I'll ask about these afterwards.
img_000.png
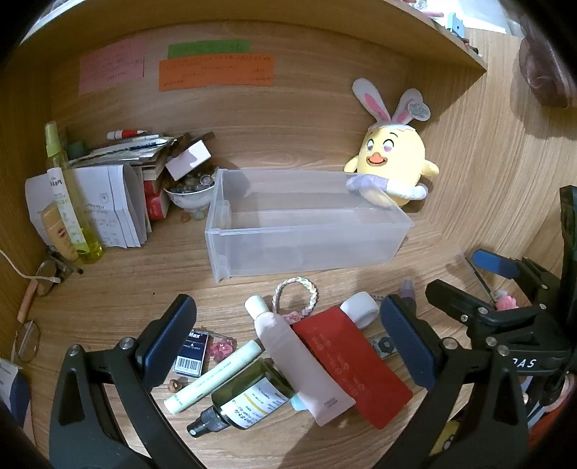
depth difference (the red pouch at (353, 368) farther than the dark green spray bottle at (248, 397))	3 centimeters
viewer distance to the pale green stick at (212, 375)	16 centimeters
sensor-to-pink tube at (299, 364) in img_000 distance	16 centimeters
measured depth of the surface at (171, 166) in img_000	31 centimeters
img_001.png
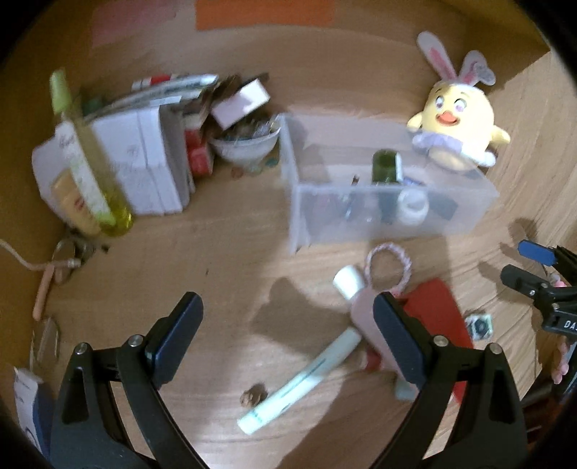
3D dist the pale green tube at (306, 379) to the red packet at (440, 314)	11 centimeters
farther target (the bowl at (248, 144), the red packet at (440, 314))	the bowl
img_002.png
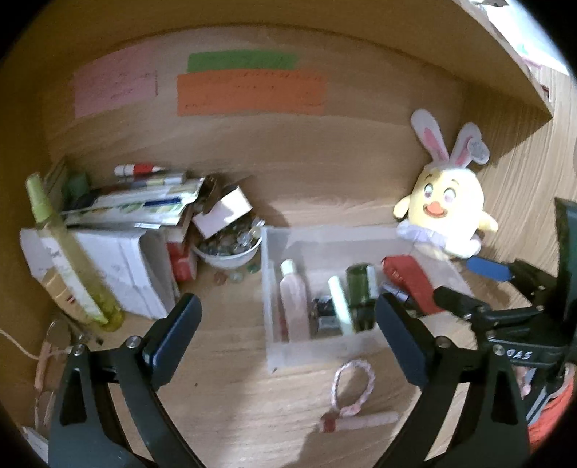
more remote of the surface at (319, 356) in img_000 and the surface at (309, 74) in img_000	the surface at (309, 74) in img_000
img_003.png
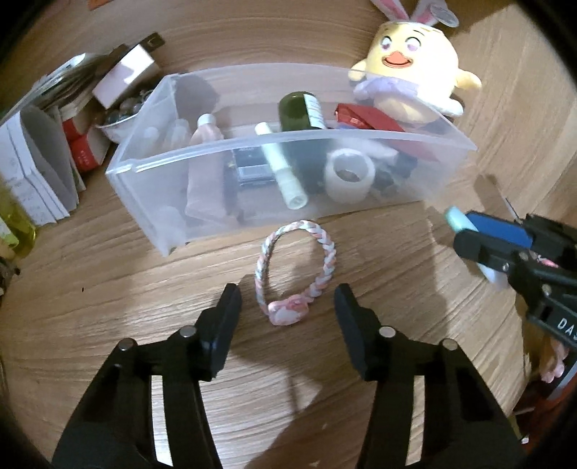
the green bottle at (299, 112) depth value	16 centimeters
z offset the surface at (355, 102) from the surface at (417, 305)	12 centimeters
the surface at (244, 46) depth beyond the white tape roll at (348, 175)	9 centimeters
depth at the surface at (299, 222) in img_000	37 centimeters
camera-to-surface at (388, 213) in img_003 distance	17 centimeters
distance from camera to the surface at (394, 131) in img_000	36 centimeters
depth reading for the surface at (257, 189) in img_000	36 centimeters
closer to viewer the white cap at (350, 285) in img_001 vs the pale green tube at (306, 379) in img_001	the pale green tube
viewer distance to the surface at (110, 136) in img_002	23 centimeters
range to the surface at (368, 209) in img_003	17 centimeters
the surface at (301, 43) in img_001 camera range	25 centimeters
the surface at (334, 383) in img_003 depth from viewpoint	10 centimeters
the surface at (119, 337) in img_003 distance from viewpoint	10 centimeters
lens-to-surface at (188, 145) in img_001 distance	24 centimeters
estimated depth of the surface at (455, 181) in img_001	25 centimeters
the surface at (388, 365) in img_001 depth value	13 centimeters
